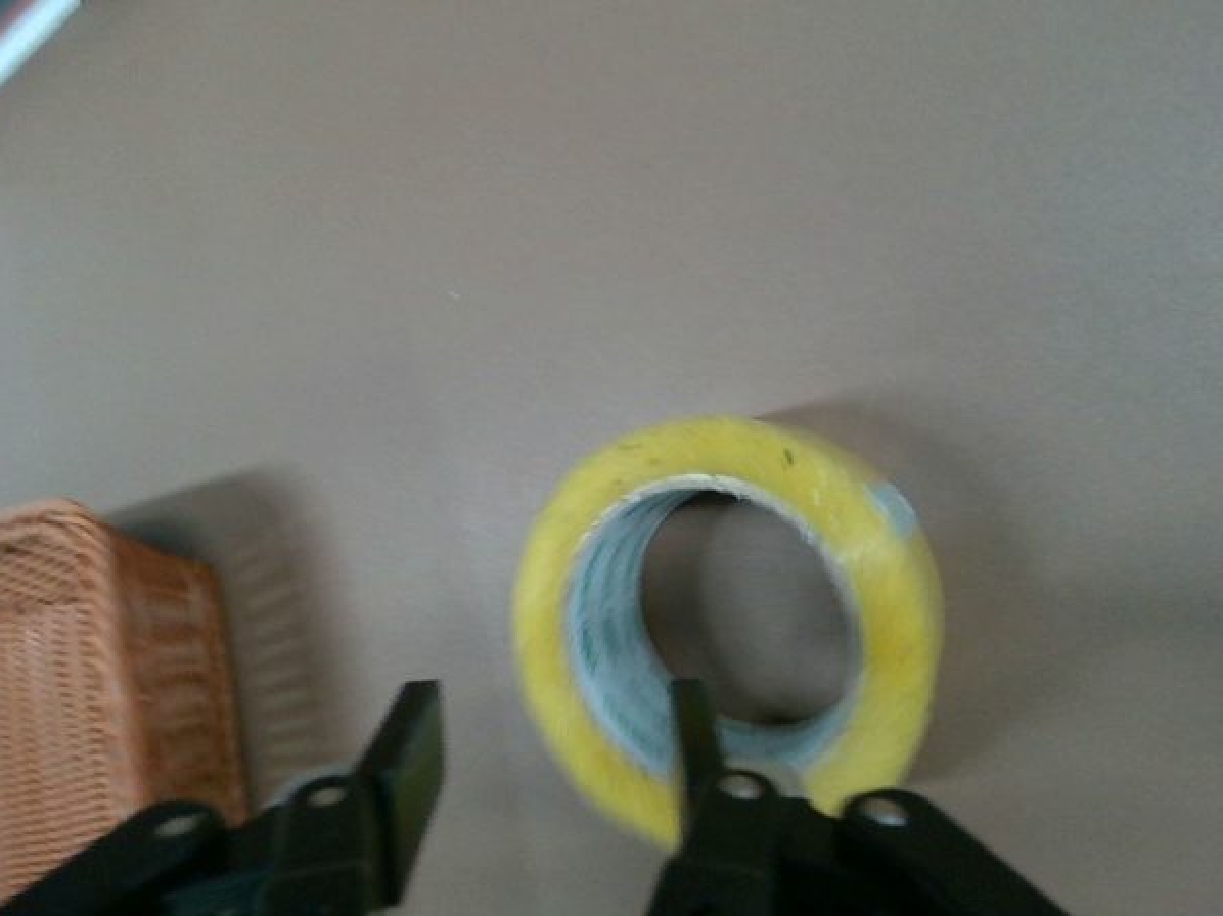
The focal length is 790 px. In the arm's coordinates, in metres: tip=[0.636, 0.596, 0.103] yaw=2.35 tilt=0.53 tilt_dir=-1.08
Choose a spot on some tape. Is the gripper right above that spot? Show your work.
Tape: at (594, 679)
Going straight down, the gripper lands at: (699, 635)
Error right in the image ≈ -0.013 m
Error up in the image ≈ -0.005 m
Image right, in the arm's axes = (cos(yaw), sin(yaw)) = (cos(2.35), sin(2.35)) = (-0.703, 0.711)
Image up, in the arm's axes = (-sin(yaw), cos(yaw)) = (-0.711, -0.703)
Move = error right · image right + error up · image up = -0.013 · (-0.703, 0.711) + (-0.005) · (-0.711, -0.703) = (0.013, -0.006) m
New position = tip + move = (0.636, 0.596) + (0.013, -0.006) = (0.649, 0.590) m
Length of the move = √(0.013² + (-0.006)²) = 0.014 m
Lined up (within 0.02 m)? 0.014 < 0.02, so yes
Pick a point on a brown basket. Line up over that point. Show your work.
Brown basket: at (66, 710)
Going straight down, the gripper lands at: (699, 635)
Error right in the image ≈ -0.328 m
Error up in the image ≈ -0.068 m
Image right, in the arm's axes = (cos(yaw), sin(yaw)) = (cos(2.35), sin(2.35)) = (-0.703, 0.711)
Image up, in the arm's axes = (-sin(yaw), cos(yaw)) = (-0.711, -0.703)
Move = error right · image right + error up · image up = -0.328 · (-0.703, 0.711) + (-0.068) · (-0.711, -0.703) = (0.279, -0.185) m
New position = tip + move = (0.636, 0.596) + (0.279, -0.185) = (0.915, 0.411) m
Length of the move = √(0.279² + (-0.185)²) = 0.335 m
Lined up before moving (within 0.02 m)? 0.335 ≥ 0.02, so no
